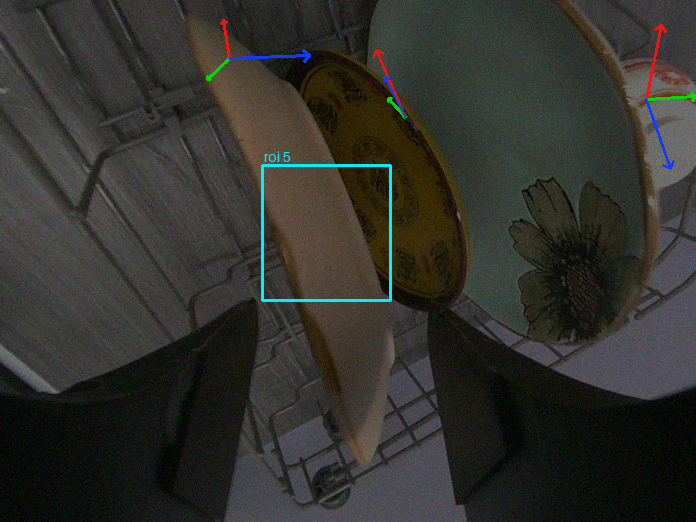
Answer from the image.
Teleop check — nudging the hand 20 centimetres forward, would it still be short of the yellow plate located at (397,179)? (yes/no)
no
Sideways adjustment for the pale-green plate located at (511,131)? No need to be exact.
8 centimetres to the right
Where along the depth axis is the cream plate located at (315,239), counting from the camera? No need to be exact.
around 11 centimetres
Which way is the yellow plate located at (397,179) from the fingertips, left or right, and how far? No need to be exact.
3 centimetres to the right
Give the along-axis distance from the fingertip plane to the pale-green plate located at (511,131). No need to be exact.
around 9 centimetres
